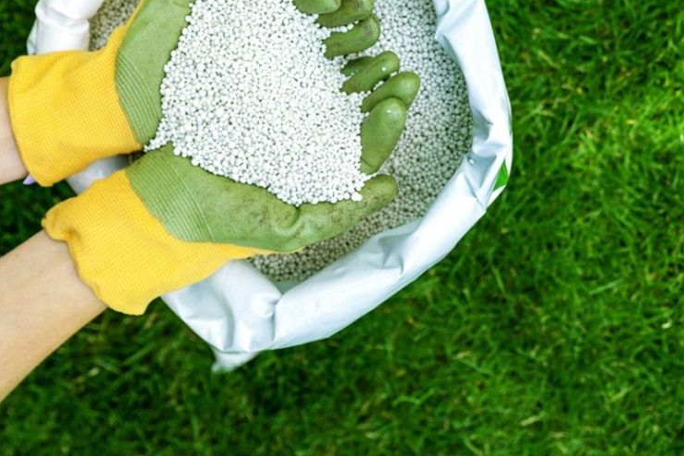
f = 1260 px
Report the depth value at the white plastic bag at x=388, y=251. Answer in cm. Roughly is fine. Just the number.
74
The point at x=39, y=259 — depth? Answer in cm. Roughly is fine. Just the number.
70
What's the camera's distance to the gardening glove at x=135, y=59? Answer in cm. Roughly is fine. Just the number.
72
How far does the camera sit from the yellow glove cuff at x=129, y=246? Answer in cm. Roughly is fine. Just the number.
70
